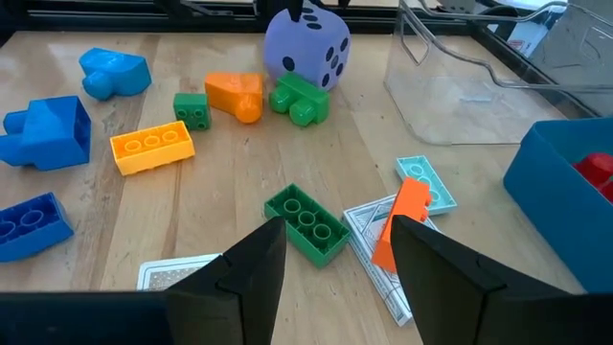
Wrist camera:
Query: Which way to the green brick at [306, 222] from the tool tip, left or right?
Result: Left.
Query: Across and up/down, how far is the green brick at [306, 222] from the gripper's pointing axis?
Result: 1.2 centimetres left / 6.6 centimetres down.
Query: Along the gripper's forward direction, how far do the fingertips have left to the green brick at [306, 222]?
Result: 11.9 centimetres.
